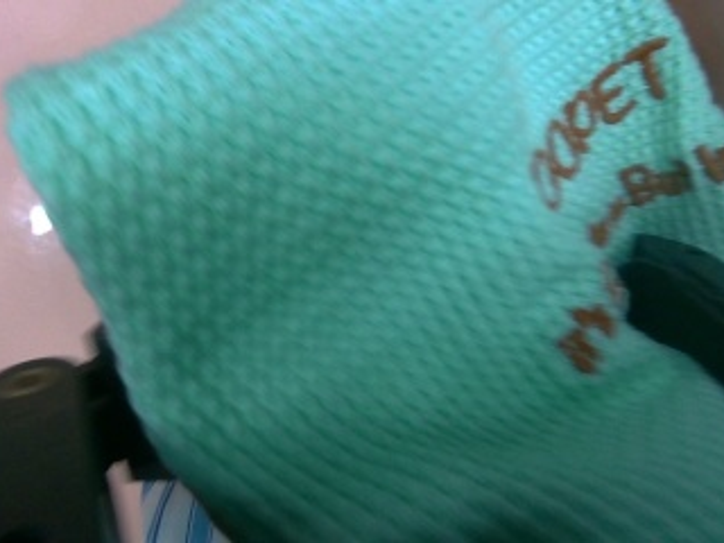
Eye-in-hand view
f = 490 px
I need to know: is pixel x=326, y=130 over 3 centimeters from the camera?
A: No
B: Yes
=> B: Yes
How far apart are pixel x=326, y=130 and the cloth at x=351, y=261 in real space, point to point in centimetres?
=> 1.9 centimeters.
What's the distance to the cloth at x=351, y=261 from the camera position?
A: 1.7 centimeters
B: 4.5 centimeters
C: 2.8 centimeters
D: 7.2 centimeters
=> D: 7.2 centimeters
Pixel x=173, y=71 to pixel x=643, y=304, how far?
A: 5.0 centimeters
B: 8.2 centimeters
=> B: 8.2 centimeters
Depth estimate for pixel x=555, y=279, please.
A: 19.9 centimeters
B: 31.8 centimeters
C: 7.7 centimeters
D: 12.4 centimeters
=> C: 7.7 centimeters
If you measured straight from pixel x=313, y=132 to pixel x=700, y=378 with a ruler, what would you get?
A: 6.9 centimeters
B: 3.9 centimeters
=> A: 6.9 centimeters
